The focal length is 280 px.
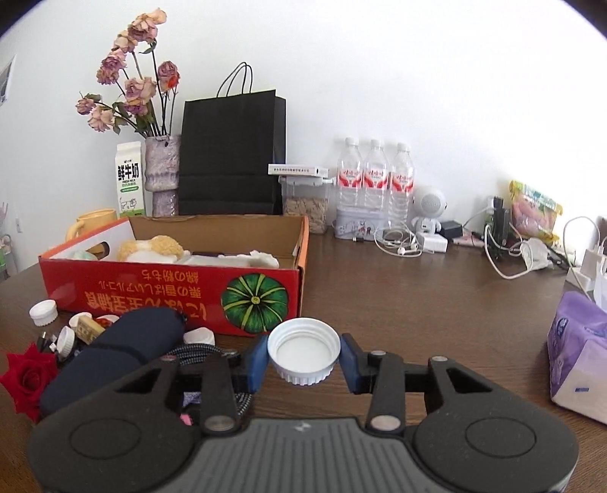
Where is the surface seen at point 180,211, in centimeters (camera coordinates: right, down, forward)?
(-31.9, -16.0, 66.4)

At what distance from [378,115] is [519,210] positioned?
0.448 metres

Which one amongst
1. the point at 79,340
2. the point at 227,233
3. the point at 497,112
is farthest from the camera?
the point at 497,112

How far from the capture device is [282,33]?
549mm

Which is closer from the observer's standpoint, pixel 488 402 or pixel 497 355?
pixel 488 402

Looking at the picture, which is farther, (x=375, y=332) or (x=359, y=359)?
(x=375, y=332)

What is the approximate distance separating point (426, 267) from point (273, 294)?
0.323 m

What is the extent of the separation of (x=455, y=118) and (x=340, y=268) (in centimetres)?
53.1

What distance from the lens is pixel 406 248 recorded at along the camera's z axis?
543 millimetres

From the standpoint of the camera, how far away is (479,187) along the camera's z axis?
621 mm

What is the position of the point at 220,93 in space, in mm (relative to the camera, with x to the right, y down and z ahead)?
(-231, -493, 633)

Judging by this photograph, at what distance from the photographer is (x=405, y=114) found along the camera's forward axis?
1.941 feet

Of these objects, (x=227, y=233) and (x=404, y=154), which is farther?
(x=404, y=154)

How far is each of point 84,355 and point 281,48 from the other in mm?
783

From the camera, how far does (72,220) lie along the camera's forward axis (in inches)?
34.55

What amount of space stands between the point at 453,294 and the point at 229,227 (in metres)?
0.357

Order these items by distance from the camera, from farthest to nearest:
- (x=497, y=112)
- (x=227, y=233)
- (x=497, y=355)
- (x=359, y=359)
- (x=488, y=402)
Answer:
(x=497, y=112)
(x=227, y=233)
(x=497, y=355)
(x=359, y=359)
(x=488, y=402)

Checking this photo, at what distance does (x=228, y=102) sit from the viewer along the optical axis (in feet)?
1.830

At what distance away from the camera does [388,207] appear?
2.102ft

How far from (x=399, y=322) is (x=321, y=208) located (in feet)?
1.213

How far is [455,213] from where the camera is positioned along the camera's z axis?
659mm

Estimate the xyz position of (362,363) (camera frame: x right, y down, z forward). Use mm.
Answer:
(22, 34, 103)

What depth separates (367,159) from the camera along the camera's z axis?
0.627m
